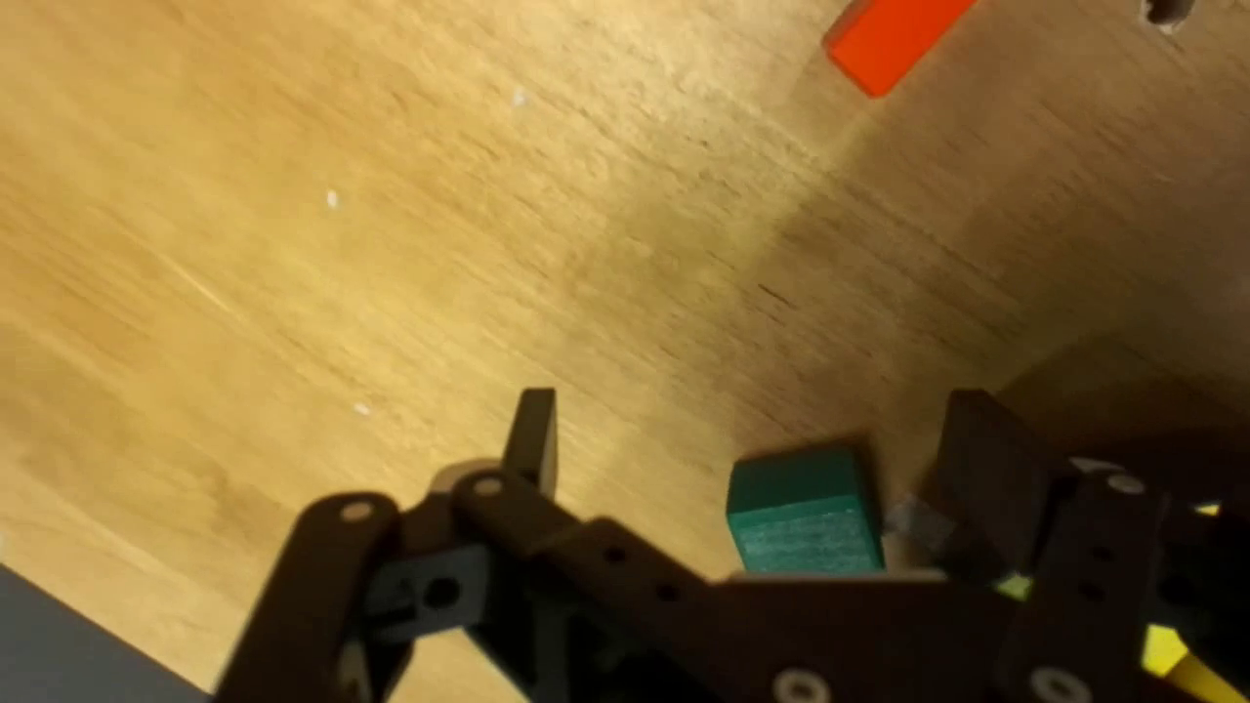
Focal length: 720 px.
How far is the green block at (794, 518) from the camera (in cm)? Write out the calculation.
True span ≈ 4.1 cm
Edge pixels: (729, 529), (869, 506)
Span in the image = √((869 − 729)² + (529 − 506)²) = 142 px
Distance from the camera = focal length × true span / span in the image = 720 × 4.1 / 142 = 20.8 cm
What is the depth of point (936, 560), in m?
0.236
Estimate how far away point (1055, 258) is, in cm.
19.0
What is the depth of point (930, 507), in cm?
22.8
